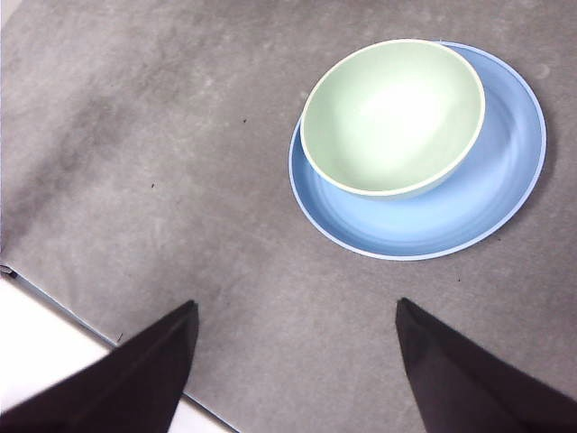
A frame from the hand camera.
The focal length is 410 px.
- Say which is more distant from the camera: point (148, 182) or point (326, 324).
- point (148, 182)
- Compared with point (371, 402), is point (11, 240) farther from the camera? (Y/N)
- Y
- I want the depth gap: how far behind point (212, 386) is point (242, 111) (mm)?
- 101mm
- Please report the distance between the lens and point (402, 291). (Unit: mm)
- 316mm
